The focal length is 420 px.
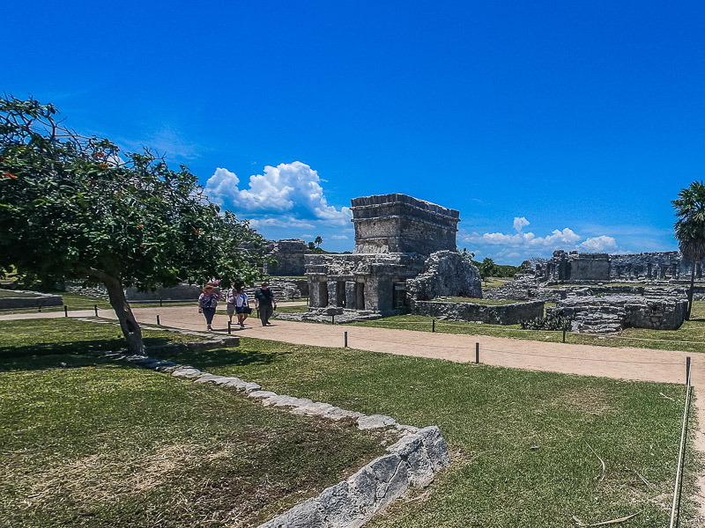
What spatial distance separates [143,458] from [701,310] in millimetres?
27009

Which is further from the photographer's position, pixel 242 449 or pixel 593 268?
pixel 593 268

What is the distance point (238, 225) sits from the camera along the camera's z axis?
34.0 feet

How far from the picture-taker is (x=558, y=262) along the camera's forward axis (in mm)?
38562

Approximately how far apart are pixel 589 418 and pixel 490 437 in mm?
1688

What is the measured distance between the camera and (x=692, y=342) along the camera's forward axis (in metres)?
11.5

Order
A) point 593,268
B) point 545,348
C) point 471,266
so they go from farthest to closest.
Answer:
point 593,268, point 471,266, point 545,348

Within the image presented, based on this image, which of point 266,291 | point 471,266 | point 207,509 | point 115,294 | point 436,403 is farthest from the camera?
point 471,266

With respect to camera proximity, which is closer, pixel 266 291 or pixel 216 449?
pixel 216 449

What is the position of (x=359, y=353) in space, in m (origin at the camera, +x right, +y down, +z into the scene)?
(0.19, 2.22, 10.51)

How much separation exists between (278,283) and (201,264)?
2061cm

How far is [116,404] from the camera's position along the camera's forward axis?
5.33 metres

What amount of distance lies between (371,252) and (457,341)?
463 inches

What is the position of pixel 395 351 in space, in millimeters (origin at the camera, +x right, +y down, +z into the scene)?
(1107, 2272, 10961)

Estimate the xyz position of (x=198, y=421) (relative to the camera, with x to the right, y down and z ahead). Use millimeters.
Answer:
(-1752, 1802, 4820)

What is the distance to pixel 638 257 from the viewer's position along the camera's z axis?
128 ft

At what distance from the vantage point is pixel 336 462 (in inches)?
159

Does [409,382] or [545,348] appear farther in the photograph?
[545,348]

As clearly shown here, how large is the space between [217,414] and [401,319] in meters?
14.0

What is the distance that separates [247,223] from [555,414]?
25.1 feet

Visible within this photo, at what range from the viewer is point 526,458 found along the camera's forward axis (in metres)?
4.64

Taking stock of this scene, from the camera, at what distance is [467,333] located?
46.4 ft

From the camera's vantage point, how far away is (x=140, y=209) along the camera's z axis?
8.42 meters
